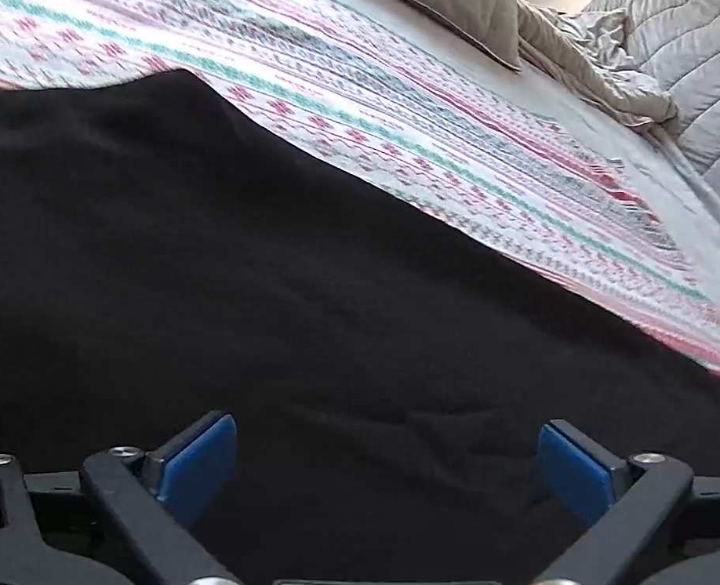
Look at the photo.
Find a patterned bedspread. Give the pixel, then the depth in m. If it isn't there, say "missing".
(278, 66), 0.37 m
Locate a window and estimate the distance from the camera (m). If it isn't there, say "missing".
missing
